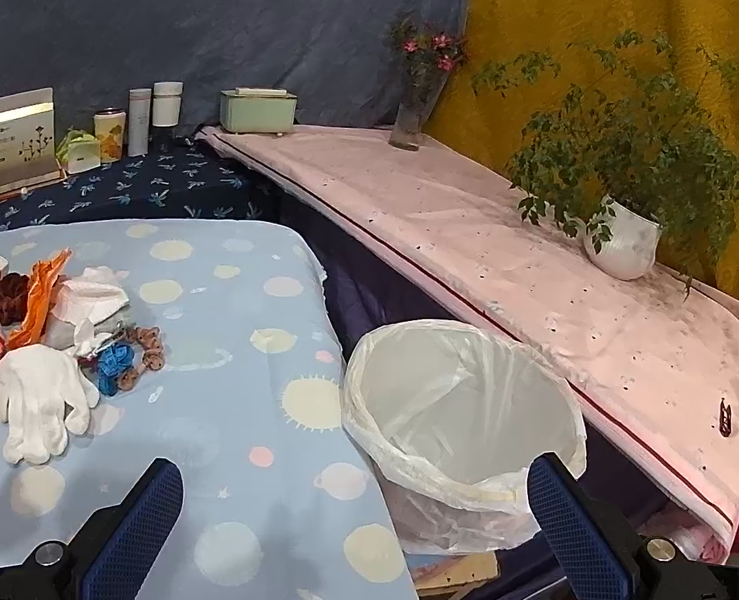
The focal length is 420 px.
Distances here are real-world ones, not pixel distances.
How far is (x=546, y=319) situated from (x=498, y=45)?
929 mm

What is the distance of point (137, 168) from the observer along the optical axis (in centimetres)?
91.6

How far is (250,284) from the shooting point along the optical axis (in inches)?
20.16

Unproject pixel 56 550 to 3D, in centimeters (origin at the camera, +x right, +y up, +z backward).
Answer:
(-6.2, -4.7, -5.5)

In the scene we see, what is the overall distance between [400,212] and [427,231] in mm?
91

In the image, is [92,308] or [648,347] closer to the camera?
[92,308]

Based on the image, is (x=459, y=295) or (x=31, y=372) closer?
(x=31, y=372)

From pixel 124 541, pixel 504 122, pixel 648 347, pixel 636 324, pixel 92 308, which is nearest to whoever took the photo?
pixel 124 541

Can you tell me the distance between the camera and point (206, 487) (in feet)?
0.90

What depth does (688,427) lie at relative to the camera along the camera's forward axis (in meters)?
0.39

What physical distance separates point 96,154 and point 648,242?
1253 millimetres

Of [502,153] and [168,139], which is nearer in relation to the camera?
[168,139]

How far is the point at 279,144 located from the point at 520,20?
0.75 metres

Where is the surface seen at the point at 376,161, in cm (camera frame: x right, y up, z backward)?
(1.8, 34.7, -103.2)

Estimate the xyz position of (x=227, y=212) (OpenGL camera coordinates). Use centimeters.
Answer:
(-32.6, 20.8, -94.2)

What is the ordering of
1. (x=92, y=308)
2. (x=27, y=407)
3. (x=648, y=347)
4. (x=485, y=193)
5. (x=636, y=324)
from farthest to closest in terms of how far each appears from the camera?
(x=485, y=193) → (x=636, y=324) → (x=648, y=347) → (x=92, y=308) → (x=27, y=407)

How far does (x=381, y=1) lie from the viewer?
1.10 m

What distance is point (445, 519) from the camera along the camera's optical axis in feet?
1.00

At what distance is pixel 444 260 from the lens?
1.906 feet

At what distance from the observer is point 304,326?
0.46 meters

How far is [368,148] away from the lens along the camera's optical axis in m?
1.16

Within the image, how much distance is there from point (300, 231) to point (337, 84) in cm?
57.7

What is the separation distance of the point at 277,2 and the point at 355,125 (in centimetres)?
52.2
